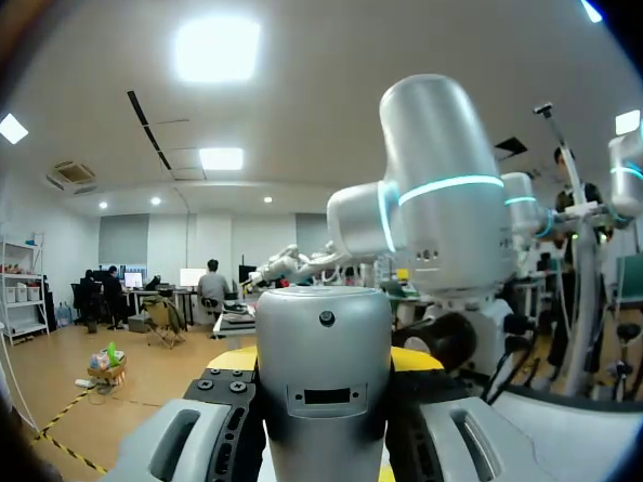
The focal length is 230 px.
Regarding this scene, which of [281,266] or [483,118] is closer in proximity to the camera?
[281,266]

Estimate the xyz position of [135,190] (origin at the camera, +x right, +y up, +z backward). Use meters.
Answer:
(-3.319, 0.947, -3.029)

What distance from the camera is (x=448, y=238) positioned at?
140 mm

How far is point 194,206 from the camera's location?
429.1 centimetres

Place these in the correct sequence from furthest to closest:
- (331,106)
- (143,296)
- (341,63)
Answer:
(143,296), (331,106), (341,63)

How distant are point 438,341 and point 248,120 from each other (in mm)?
2580

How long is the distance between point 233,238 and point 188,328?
83.58 inches

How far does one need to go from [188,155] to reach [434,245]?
3.31 metres

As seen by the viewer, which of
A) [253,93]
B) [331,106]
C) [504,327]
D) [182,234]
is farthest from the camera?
[182,234]

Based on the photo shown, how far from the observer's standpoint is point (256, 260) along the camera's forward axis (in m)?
4.77

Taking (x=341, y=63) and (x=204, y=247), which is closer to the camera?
(x=341, y=63)

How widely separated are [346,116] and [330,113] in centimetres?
18.9

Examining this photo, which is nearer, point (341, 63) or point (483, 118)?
point (341, 63)

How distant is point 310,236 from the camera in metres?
5.16

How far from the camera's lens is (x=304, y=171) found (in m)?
3.57

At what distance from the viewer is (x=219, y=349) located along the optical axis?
2.77 m

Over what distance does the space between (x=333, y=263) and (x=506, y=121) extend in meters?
2.63

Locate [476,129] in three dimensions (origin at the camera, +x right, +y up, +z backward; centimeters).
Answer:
(12.6, 9.4, -14.1)

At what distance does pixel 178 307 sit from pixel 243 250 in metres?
1.85

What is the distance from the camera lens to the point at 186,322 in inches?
152.27

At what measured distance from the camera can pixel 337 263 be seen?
1.51m

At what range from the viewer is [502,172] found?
10.059ft

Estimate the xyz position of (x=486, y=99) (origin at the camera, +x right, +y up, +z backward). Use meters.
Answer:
(1.641, 1.469, -1.528)
